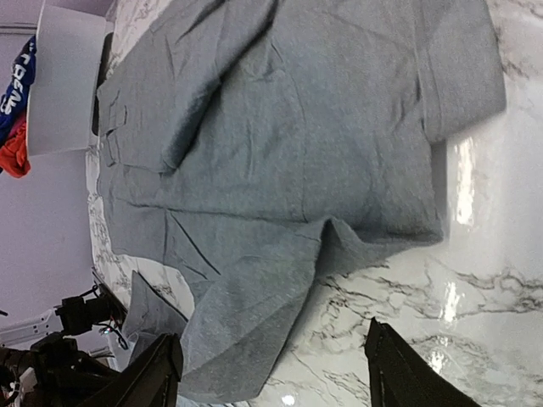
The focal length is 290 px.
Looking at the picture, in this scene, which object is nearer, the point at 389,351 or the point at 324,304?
the point at 389,351

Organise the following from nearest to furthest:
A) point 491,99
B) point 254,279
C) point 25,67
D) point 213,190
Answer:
point 491,99 < point 254,279 < point 213,190 < point 25,67

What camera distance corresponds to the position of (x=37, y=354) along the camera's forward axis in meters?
0.208

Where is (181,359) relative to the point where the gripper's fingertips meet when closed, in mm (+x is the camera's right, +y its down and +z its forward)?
(-33, 8, 4)

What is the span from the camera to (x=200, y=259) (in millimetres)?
278

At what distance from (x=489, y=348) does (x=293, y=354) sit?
0.143m

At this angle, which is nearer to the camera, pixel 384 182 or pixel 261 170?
pixel 384 182

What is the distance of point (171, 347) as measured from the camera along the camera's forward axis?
0.289 ft

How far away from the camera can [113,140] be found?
447 millimetres

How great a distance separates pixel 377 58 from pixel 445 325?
0.144m

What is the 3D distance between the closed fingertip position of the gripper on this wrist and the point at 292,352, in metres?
0.134

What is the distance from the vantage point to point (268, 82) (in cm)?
19.7

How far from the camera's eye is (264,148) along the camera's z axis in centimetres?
20.7

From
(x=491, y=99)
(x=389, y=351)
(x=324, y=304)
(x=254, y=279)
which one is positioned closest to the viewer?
(x=389, y=351)

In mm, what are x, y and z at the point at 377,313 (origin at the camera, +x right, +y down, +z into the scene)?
(67, 66, 156)

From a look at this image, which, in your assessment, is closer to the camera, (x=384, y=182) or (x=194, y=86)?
(x=384, y=182)

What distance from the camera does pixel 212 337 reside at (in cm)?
17.3

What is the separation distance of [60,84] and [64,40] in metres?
0.091

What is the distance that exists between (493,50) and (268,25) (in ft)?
0.489

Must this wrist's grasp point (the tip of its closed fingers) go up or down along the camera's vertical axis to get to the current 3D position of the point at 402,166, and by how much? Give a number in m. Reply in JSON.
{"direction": "up", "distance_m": 0.068}

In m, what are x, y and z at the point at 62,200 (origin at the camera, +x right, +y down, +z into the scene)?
(-0.573, -0.004, 0.693)

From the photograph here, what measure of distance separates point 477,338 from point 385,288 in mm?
62

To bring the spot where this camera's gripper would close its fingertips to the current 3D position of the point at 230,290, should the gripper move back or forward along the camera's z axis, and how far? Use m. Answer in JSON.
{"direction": "forward", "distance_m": 0.076}

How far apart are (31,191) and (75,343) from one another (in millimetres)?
590

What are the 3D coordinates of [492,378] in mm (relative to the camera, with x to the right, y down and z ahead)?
(123, 95, 104)

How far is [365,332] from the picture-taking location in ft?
0.534

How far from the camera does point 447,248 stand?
0.126 metres
